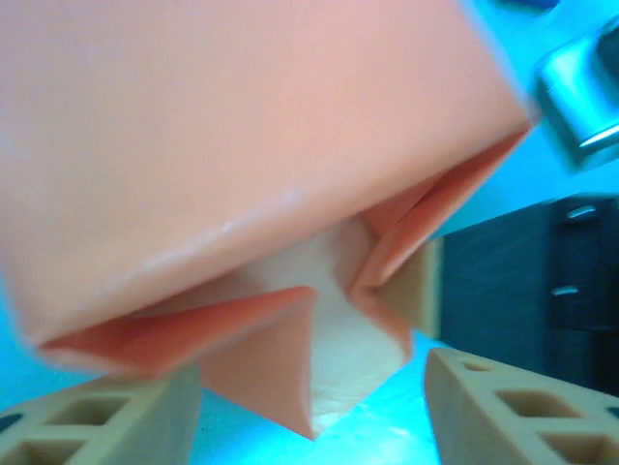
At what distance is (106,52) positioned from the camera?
2.95 inches

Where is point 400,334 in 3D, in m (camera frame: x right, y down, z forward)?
(0.042, 0.046, 0.166)

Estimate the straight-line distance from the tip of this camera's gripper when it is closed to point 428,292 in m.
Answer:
0.059

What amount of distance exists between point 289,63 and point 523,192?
0.620ft

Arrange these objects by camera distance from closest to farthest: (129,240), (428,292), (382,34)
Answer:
1. (129,240)
2. (382,34)
3. (428,292)

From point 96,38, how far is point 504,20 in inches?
11.27

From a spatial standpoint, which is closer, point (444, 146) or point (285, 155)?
point (285, 155)

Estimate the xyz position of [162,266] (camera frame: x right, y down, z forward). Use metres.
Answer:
(-0.025, 0.006, 0.066)

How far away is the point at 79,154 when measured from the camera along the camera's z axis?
2.59 inches

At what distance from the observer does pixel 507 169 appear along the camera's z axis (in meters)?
0.222

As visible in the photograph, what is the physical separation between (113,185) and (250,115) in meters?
0.032

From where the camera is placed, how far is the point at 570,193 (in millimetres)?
236

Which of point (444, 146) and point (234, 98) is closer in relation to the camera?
point (234, 98)

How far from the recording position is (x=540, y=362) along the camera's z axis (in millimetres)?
110

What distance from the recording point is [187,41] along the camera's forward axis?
0.081 meters

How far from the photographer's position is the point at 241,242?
0.246 feet

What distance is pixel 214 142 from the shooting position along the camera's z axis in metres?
0.077

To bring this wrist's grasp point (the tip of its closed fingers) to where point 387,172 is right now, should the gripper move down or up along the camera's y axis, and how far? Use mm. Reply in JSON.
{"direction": "up", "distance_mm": 48}

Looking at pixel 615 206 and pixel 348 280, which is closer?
pixel 615 206

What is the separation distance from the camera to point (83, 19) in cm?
7.6

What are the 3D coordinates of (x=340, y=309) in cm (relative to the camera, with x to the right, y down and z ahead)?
(1.5, 3.3, 15.9)

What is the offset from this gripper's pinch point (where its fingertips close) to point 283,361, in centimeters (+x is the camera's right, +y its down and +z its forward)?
(-0.9, 1.6, 5.1)

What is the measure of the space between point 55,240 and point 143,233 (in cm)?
1.3

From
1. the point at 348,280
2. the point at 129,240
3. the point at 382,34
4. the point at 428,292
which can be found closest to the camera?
the point at 129,240

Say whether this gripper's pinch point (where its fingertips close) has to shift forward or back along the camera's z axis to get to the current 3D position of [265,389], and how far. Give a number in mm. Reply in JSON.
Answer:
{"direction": "forward", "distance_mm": 46}

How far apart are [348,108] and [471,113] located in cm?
4.2

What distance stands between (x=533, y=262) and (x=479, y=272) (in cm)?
1.6
